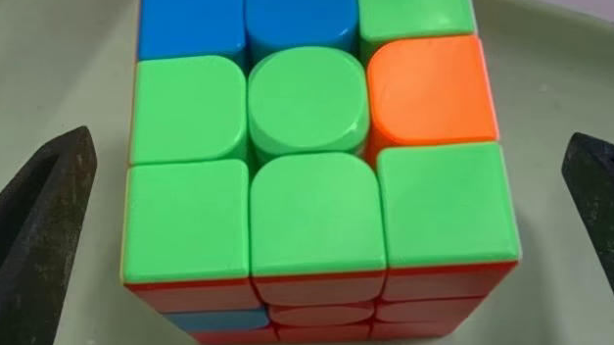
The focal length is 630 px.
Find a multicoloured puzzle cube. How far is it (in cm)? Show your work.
Pixel: (304, 109)
Edge pixels: (130, 166), (498, 138)
Apparent size = sqrt((498 - 130)^2 + (166 - 138)^2) = 369 px
Actual size ≈ 5.4 cm
Depth = focal length * actual size / apparent size = 630 * 5.4 / 369 = 9.2 cm
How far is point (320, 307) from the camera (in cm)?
10.4
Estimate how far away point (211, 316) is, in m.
0.107
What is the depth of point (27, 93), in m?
0.172
